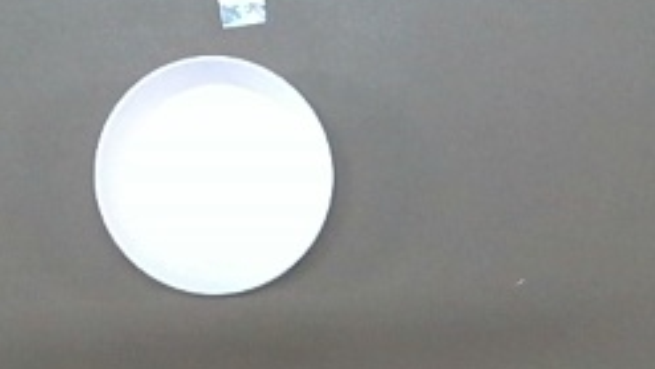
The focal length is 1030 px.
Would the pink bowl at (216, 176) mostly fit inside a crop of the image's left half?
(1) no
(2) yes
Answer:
2
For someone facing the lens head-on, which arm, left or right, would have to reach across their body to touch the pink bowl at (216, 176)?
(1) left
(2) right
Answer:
1
